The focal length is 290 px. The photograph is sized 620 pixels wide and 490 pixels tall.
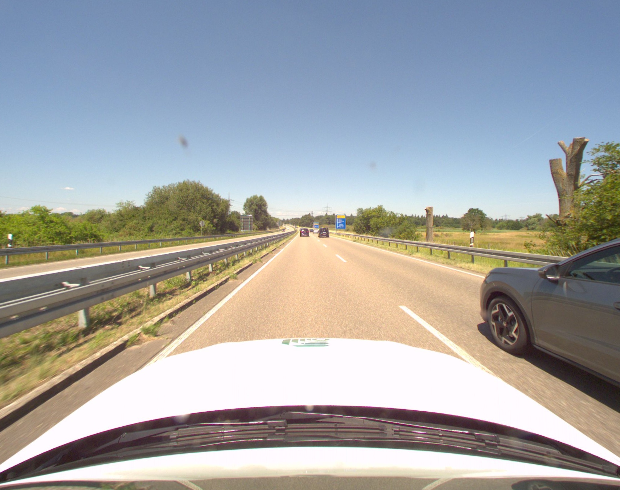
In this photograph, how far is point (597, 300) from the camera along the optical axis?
8.48 ft

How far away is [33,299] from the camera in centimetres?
321

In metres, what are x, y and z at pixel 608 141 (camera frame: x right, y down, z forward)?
(11.84, -4.09, 11.79)

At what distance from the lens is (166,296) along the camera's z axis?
627cm

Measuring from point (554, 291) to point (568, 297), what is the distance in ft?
0.74

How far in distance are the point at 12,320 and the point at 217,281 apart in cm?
518

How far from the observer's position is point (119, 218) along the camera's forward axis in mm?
46354

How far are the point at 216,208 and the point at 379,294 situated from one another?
171 ft

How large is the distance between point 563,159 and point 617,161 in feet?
8.87

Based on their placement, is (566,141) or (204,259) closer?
(204,259)

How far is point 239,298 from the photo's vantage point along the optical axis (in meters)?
6.61

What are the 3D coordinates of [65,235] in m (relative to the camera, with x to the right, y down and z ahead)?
(-17.03, -0.66, 19.81)

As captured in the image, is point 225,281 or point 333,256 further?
point 333,256

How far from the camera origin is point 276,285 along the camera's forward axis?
321 inches

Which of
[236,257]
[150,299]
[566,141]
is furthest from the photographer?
[566,141]

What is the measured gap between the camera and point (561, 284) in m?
2.96

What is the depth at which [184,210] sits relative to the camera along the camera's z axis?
4701cm

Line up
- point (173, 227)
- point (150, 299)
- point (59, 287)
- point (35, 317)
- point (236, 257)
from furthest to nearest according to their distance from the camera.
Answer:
point (173, 227), point (236, 257), point (150, 299), point (59, 287), point (35, 317)

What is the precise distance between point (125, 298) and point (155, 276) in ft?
2.67

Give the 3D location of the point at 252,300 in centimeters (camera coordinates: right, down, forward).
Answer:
(-126, 118, 637)

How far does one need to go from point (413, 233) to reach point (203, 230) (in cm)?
3165

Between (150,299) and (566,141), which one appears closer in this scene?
(150,299)

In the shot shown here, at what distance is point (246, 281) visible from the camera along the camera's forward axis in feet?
28.6
